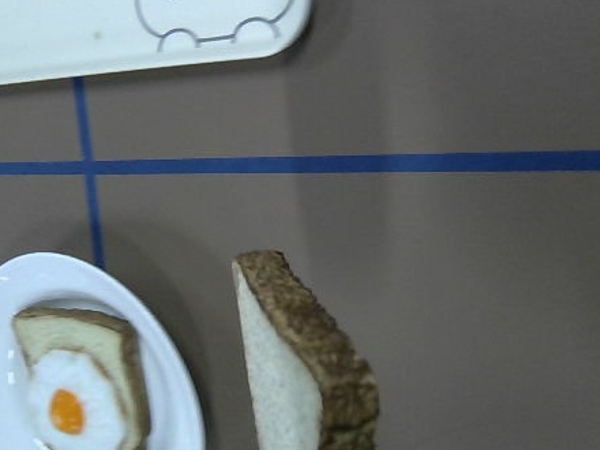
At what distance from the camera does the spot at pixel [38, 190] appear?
Measured from the camera, the spot at pixel [38, 190] is 0.475 m away.
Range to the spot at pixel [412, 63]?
The photo places the spot at pixel [412, 63] at a depth of 0.339 m.
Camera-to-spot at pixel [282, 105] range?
Relative to the camera, the spot at pixel [282, 105] sits at a depth of 0.375 m.
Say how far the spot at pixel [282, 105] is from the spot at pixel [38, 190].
The actual distance between the spot at pixel [282, 105] and the spot at pixel [38, 190] is close to 0.219 m.
